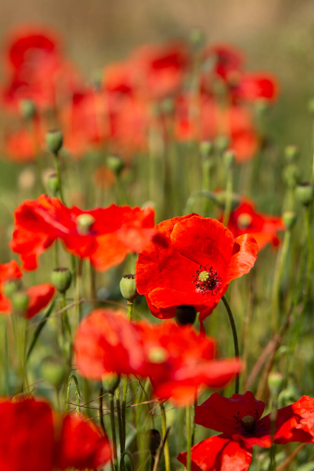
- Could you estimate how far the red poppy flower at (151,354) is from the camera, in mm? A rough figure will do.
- 383mm.
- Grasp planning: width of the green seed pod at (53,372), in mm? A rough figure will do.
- 12mm.
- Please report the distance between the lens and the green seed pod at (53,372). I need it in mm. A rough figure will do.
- 398mm.
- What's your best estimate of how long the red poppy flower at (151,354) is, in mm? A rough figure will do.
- 77mm.
